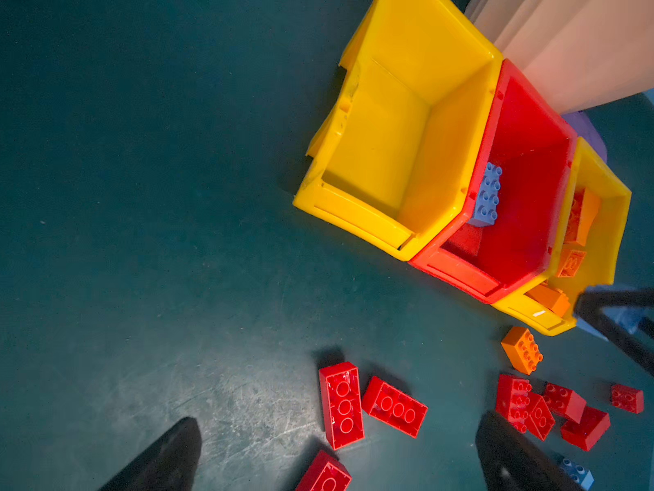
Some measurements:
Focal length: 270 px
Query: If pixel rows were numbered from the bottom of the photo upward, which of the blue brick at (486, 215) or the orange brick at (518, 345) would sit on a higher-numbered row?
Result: the blue brick
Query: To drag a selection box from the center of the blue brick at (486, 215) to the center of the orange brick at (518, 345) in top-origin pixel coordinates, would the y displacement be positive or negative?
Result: positive
